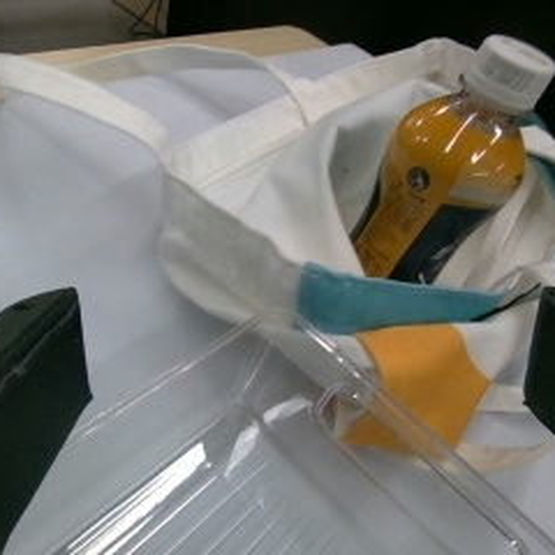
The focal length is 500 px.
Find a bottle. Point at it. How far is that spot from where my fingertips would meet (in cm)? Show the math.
Where the fingertips would meet: pixel (300, 306), depth ≈ 11.2 cm
Bottle: pixel (454, 167), depth ≈ 20.3 cm
Forward = object depth - fingertip depth = 20.3 - 11.2 = 9.1 cm
Right of the fingertips ≈ 7.1 cm
Down from the fingertips ≈ -5.1 cm
Straight-line distance = √(forward² + right² + down²) = √(9.1² + 7.1² + (-5.1)²) = 12.6 cm
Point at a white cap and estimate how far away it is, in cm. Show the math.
Pixel: (507, 75)
Edge pixels: (478, 53), (542, 94)
Span in the image = √((542 - 478)² + (94 - 53)²) = 76 px
Real span ≈ 2.9 cm
Distance from the camera = focal length × real span / span in the image = 500 × 2.9 / 76 = 19.1 cm
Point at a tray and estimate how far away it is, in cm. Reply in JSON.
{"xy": [216, 468], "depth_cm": 22.2}
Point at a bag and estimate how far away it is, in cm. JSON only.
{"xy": [269, 176], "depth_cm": 27.3}
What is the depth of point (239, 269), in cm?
21.6
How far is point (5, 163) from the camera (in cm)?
32.0
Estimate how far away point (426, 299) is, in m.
0.19
